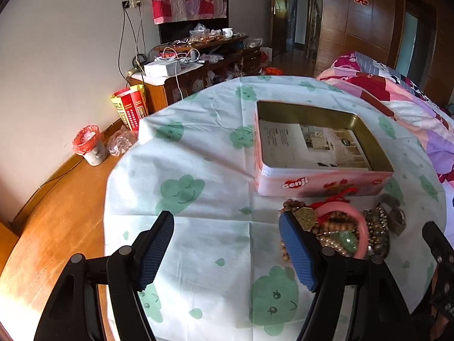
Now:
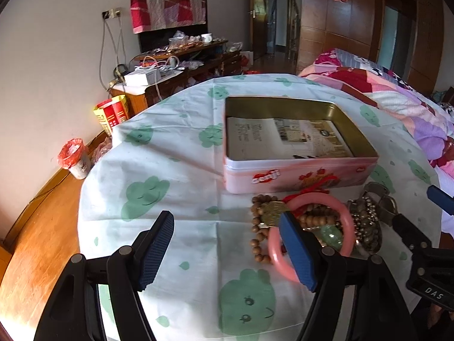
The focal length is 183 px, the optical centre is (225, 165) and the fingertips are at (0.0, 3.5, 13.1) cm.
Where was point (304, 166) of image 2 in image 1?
[329, 175]
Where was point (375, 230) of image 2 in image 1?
[385, 239]
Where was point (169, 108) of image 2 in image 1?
[197, 105]
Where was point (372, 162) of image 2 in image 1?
[387, 176]
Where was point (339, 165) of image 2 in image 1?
[359, 177]
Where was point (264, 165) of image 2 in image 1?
[295, 172]
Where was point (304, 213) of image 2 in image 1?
[328, 219]
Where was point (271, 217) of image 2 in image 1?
[301, 221]
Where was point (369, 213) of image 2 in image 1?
[381, 223]
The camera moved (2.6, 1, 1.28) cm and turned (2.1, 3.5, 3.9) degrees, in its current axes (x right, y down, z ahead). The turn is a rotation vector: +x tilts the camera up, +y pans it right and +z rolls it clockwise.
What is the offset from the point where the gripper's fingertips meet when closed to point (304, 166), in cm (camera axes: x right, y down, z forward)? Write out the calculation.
In image 1: (329, 175)
Lens distortion: too large to triangulate
Depth by eye ≈ 17.0 cm
Right of the camera ≈ 7.9 cm
Down from the camera ≈ 0.0 cm
From the fingertips = (right, down, depth) - fingertips = (7.9, 0.0, 17.0) - (0.0, 3.5, 13.1) = (7.9, -3.5, 3.9) cm
If I closed now, would that point be between the fingertips? no
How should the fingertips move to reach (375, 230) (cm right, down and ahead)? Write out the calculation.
In image 1: (385, 239)
Lens distortion: too large to triangulate
Depth by eye ≈ 13.7 cm
Right of the camera ≈ 16.0 cm
Down from the camera ≈ 6.9 cm
From the fingertips = (right, down, depth) - fingertips = (16.0, 6.9, 13.7) - (0.0, 3.5, 13.1) = (16.0, 3.4, 0.6) cm
If I closed now, would that point be between the fingertips? no
